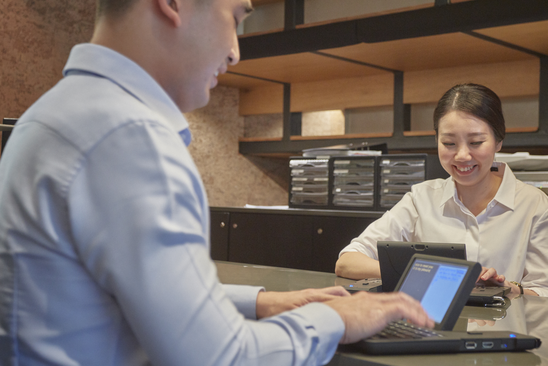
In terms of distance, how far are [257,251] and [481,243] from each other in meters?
1.98

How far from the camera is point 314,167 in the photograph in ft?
11.6

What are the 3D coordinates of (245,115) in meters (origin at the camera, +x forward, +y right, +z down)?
(5.10, -0.24, -0.56)

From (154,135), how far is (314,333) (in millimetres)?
295

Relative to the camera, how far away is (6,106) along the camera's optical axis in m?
3.89

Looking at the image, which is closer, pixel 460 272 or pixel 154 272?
pixel 154 272

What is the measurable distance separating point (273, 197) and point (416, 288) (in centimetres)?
435

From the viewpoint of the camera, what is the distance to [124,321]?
66 centimetres

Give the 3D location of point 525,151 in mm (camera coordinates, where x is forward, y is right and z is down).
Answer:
(3798, 1567, -199)

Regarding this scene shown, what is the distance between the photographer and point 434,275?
3.32 feet

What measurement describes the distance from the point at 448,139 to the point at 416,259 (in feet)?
3.07

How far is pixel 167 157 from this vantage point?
24.5 inches

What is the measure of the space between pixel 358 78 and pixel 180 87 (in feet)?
12.3

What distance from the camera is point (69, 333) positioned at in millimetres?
640

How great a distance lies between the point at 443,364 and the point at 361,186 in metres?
2.53

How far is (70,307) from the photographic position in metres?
0.64

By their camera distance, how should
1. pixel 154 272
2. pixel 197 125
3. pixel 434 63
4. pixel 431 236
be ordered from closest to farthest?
pixel 154 272, pixel 431 236, pixel 434 63, pixel 197 125

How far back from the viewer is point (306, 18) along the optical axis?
4.04 metres

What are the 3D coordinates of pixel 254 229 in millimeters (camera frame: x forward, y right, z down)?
(3740, -119, 277)

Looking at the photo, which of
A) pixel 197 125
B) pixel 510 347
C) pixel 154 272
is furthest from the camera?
pixel 197 125

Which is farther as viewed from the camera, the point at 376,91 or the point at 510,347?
the point at 376,91

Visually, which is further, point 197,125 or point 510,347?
point 197,125

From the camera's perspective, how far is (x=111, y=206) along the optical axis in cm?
60
